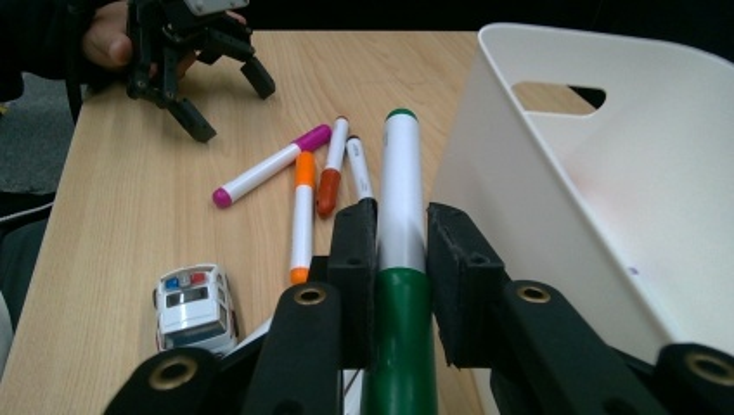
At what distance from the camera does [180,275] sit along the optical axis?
8.17 inches

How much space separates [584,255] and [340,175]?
0.734 feet

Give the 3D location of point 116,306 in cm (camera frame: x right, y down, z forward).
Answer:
(-15.5, 6.2, 23.1)

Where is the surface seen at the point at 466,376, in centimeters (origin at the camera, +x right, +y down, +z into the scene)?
(6.2, 10.5, 23.4)

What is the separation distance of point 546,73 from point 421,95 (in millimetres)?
209

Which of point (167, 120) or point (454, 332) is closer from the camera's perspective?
point (454, 332)

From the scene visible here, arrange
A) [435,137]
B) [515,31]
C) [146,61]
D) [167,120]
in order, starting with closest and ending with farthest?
1. [515,31]
2. [146,61]
3. [167,120]
4. [435,137]

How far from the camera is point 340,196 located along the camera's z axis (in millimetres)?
323

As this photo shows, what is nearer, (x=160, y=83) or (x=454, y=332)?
(x=454, y=332)

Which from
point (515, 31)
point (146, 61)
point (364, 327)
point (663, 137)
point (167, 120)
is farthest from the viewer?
point (167, 120)

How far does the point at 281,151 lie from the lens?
1.079 feet

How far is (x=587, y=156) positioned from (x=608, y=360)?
31.1 cm

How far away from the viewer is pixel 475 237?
8.3 centimetres

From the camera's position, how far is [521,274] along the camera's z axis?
0.553ft

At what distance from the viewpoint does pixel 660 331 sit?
94 millimetres

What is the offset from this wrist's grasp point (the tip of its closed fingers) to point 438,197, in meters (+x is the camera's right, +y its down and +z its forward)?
(0.048, -0.014, 0.183)

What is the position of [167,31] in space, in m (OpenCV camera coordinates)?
(-0.167, -0.147, 0.312)

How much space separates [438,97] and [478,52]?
0.255m

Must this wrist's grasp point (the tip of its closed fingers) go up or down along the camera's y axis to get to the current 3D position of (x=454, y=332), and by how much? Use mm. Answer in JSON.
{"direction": "down", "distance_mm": 19}

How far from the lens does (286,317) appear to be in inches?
2.45

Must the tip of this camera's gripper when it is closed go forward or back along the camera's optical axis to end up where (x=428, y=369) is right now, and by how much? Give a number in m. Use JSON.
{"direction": "back", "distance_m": 0.031}

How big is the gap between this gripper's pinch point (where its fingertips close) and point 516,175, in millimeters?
84

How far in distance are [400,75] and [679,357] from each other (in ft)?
1.550

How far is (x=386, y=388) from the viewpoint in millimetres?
77

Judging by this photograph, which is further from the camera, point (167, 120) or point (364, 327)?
point (167, 120)

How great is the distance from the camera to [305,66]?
469mm
